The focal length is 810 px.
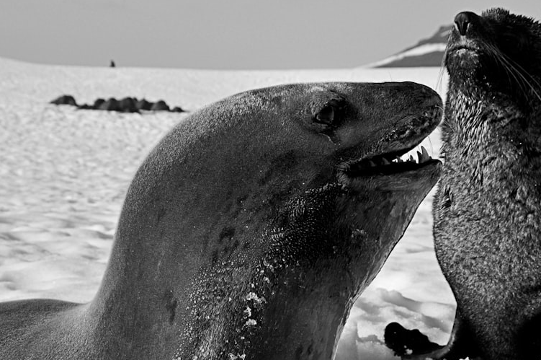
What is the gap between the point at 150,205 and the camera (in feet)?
7.27

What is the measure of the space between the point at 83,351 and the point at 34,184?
28.4ft

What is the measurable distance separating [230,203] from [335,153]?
32cm

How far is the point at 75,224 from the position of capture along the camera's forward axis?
729 cm

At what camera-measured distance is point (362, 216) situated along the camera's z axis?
2.18m

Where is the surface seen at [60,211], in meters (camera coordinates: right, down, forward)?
(-2.12, 0.31, 8.15)

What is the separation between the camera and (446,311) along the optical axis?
489 centimetres

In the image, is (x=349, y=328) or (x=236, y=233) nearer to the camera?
(x=236, y=233)

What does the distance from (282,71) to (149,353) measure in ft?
122

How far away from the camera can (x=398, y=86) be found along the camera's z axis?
2.39 meters

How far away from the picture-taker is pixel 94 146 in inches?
644

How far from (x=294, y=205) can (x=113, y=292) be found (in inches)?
22.2

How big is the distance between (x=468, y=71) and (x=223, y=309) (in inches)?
102

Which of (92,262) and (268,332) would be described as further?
(92,262)

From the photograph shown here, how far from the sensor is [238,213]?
2.13 m

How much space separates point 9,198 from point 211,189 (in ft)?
24.0

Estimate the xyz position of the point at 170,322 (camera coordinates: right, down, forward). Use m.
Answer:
(-0.26, 0.37, 2.10)

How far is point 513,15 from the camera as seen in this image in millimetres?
4467

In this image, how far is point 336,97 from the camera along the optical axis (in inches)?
91.4

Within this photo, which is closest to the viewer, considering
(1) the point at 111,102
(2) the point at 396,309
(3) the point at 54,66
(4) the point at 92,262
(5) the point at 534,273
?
(5) the point at 534,273

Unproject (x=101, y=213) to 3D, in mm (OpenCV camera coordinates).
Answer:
(-1719, 345, 8228)

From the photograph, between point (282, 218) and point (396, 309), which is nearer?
point (282, 218)

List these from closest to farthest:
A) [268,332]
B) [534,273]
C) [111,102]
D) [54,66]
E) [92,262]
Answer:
[268,332] < [534,273] < [92,262] < [111,102] < [54,66]
